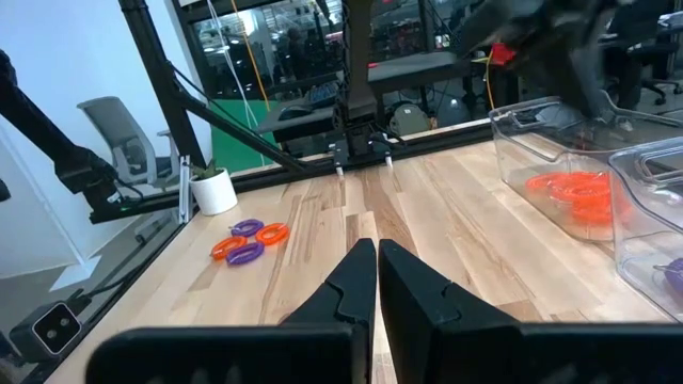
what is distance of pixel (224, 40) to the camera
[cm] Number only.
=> 328.6
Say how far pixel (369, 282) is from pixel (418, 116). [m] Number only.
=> 2.956
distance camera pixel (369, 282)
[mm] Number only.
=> 76
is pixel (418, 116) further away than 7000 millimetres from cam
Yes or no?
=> no
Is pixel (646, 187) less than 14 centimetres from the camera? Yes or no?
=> no
